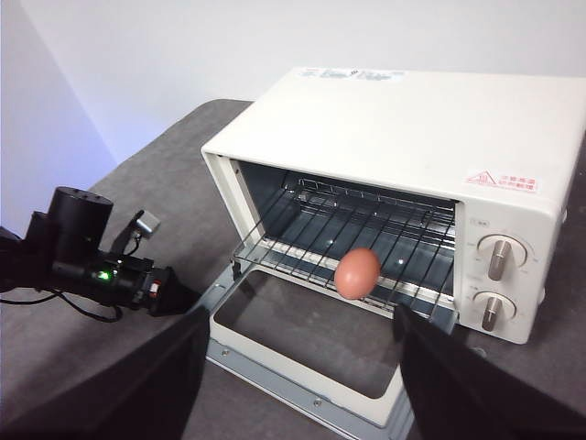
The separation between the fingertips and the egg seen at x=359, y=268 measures 31.6 cm.
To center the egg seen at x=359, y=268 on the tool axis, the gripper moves 6.2 cm to the right and 13.3 cm down.
